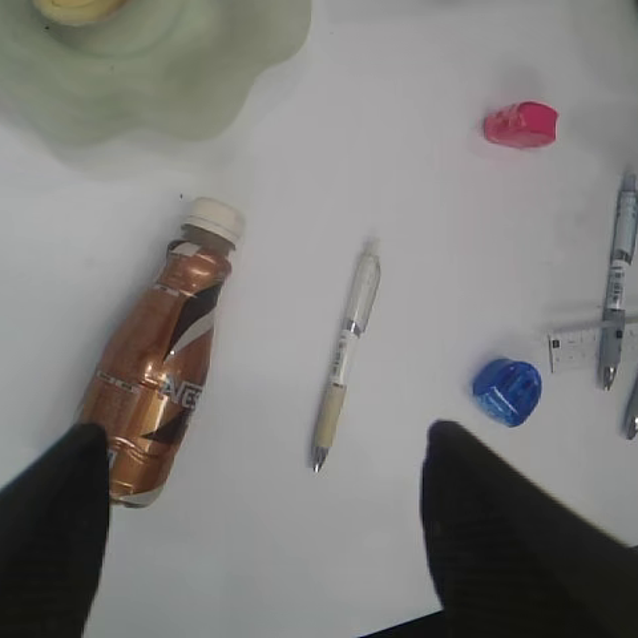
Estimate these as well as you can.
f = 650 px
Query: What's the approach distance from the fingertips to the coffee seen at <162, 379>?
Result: 19.0 cm
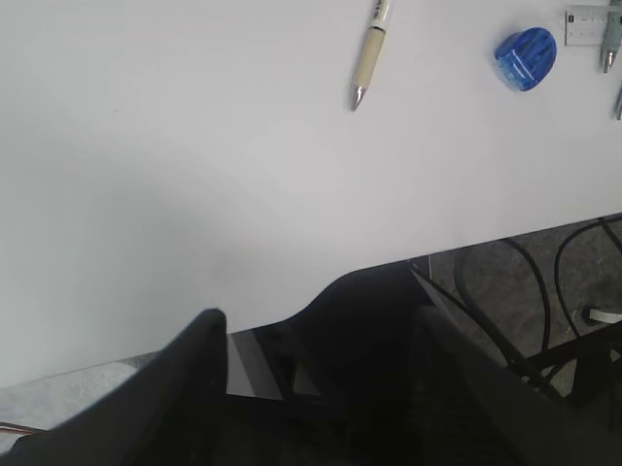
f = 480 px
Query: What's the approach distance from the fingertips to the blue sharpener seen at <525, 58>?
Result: 25.8 cm
